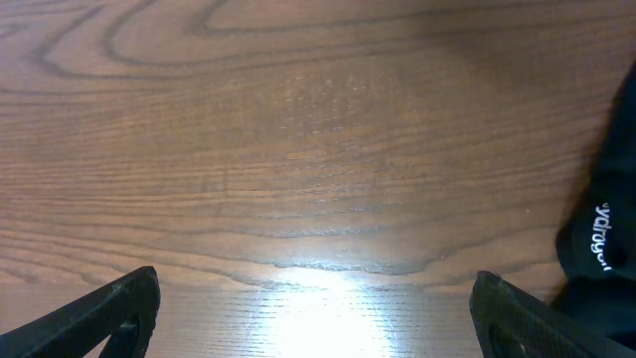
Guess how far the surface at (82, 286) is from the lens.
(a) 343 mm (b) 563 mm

a

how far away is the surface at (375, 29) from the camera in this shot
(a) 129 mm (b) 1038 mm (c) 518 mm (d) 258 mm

d

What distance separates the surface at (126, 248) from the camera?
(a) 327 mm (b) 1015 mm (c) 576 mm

a

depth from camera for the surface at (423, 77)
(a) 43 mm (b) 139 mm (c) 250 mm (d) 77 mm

c

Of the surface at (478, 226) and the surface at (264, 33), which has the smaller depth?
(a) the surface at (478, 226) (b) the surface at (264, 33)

a

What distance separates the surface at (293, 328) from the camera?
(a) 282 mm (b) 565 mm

a

